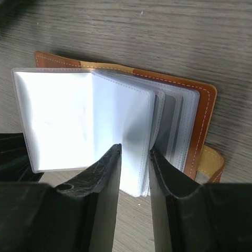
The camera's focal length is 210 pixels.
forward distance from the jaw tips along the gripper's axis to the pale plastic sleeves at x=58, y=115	0.029 metres.
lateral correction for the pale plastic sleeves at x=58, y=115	Left.
